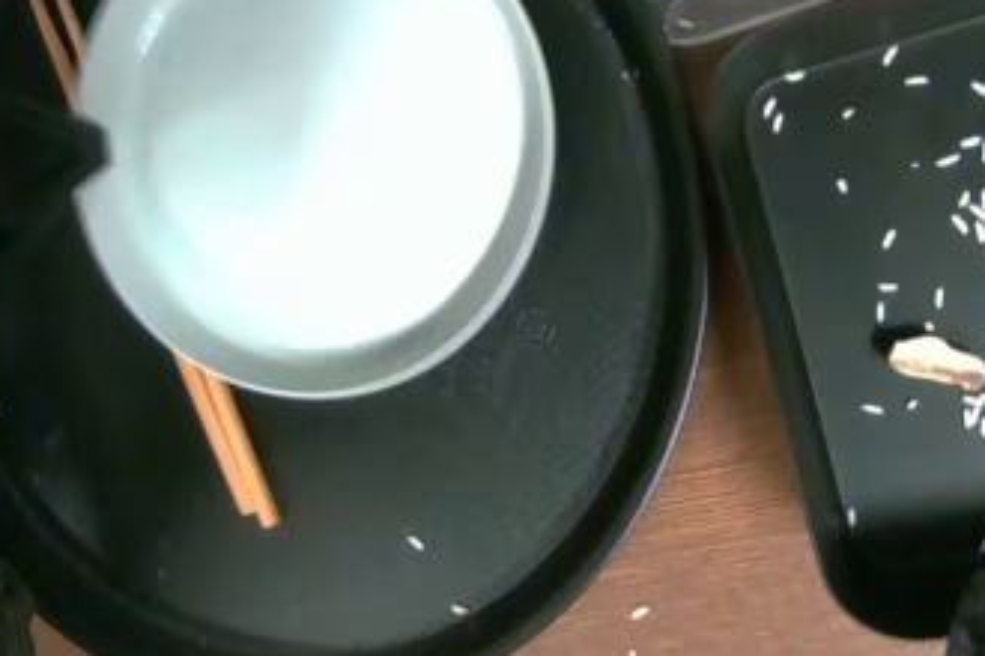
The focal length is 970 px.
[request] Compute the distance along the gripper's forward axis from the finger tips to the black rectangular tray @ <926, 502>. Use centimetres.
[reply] 18.5cm
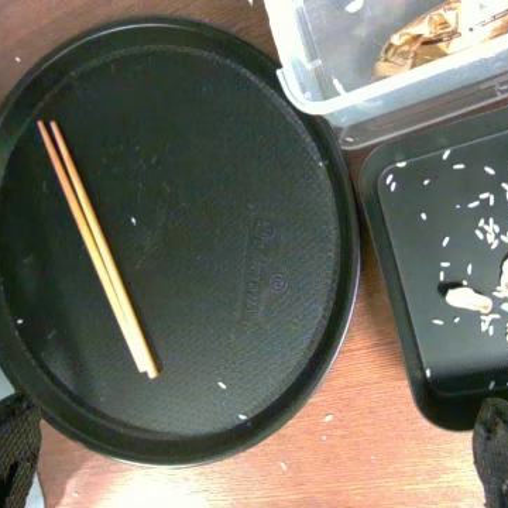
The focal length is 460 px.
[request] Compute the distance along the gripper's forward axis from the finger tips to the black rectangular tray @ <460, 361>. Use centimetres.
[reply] 18.6cm
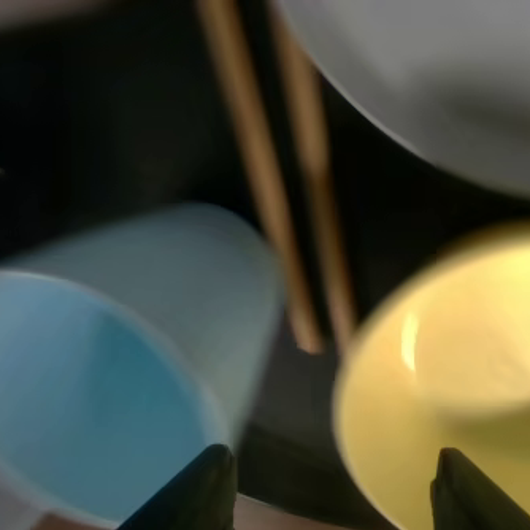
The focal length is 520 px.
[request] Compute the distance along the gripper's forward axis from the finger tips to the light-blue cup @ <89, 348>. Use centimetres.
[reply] 6.7cm
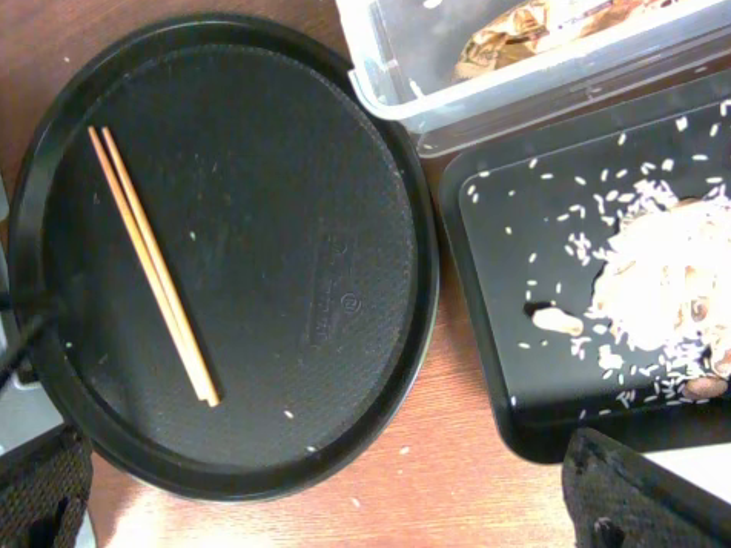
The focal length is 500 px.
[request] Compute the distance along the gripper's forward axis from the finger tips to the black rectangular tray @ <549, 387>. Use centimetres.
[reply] 18.6cm
